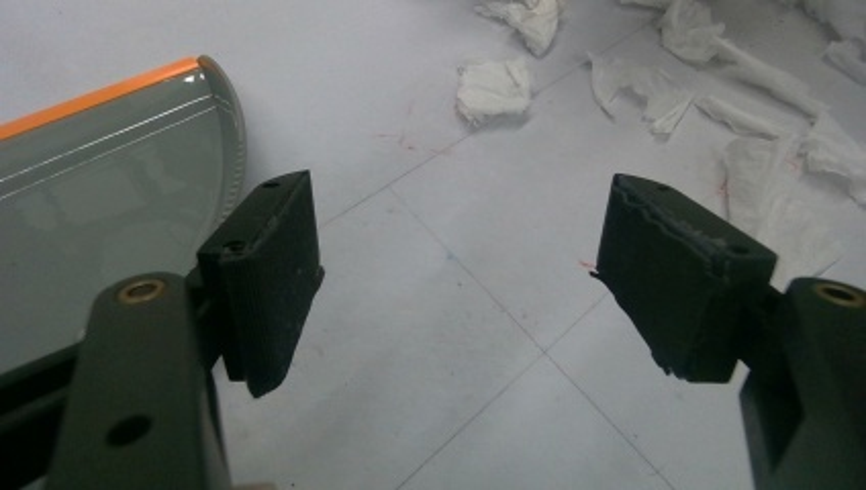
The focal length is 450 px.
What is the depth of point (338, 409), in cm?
14.6
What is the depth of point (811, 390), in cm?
5.7
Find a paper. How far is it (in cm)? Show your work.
Location: (495, 90)
Endpoints: (457, 95), (530, 90)
Apparent size = √((530 − 457)² + (95 − 90)²) = 73 px
Real size ≈ 3.7 cm
Distance = focal length × real size ÷ apparent size = 450 × 3.7 ÷ 73 = 22.8 cm
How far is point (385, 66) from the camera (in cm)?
22.7
